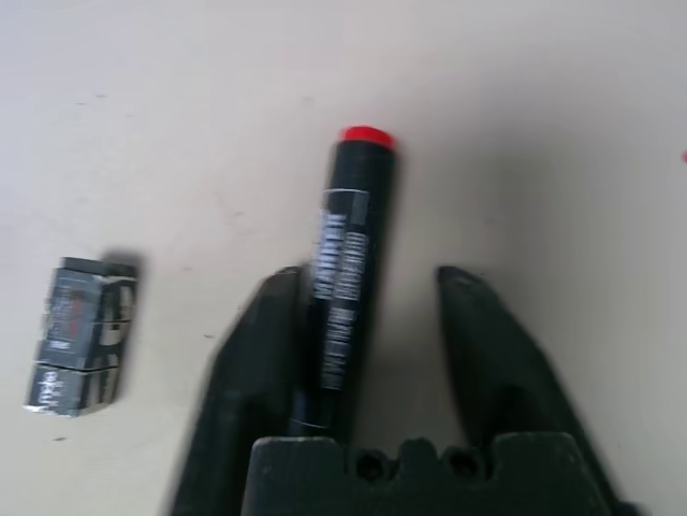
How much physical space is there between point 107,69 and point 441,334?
141 millimetres

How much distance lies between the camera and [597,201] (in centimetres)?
11.9

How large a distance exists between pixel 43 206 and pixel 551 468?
15.9cm

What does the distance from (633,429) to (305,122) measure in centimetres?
12.7

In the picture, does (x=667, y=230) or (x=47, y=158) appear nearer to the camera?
(x=667, y=230)

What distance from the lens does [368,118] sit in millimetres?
131

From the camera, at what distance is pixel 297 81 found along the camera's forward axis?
136 mm

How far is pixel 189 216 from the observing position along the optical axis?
13.3 cm

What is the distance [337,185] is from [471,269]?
0.150 ft

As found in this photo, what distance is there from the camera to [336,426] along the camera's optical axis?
0.364 ft

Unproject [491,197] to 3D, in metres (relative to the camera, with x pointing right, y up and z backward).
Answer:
(0.045, 0.017, -0.123)

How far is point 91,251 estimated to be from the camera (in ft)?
0.450

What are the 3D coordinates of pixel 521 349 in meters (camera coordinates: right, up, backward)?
(0.038, -0.019, -0.087)

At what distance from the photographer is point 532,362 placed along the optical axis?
8.4 centimetres

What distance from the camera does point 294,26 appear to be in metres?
0.139

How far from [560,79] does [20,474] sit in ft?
0.663

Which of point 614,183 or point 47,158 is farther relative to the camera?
point 47,158

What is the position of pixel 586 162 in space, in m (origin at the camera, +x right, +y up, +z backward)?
(0.073, 0.027, -0.121)

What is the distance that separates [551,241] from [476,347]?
0.162ft

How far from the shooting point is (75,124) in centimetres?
14.3

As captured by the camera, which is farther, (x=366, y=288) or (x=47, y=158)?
(x=47, y=158)
